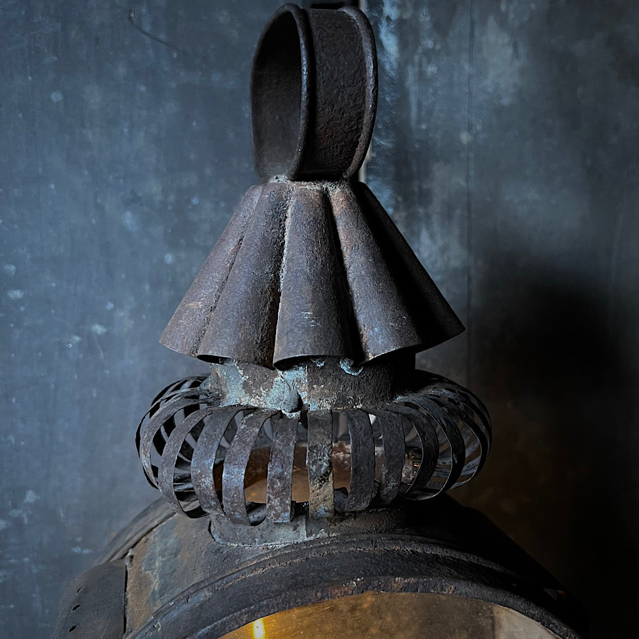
the metal vent ring long side	136 mm
